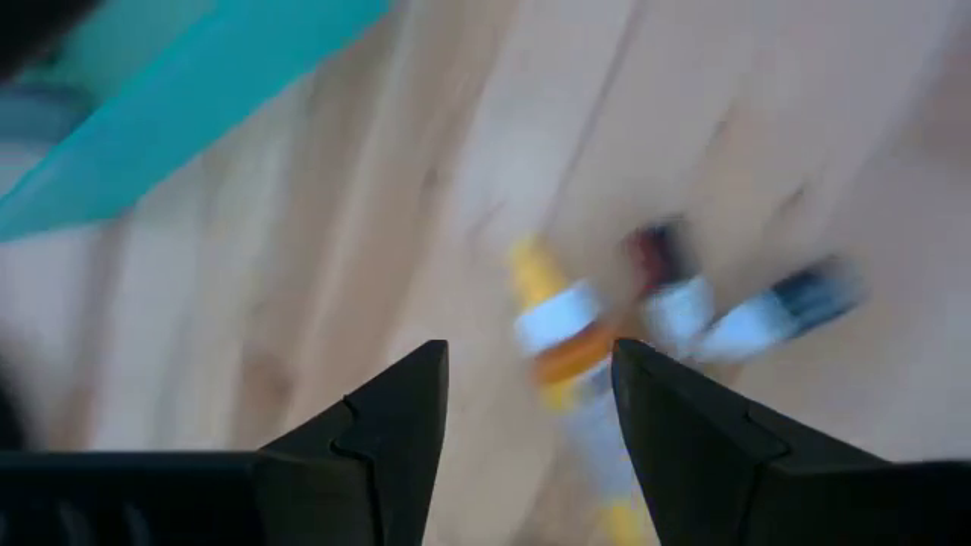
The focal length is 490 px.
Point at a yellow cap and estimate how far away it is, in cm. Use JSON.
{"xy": [540, 281], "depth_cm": 17.8}
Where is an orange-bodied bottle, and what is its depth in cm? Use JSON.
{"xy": [565, 334], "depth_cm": 17.1}
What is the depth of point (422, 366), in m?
0.089
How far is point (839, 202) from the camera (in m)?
0.163
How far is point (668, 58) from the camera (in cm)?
17.3
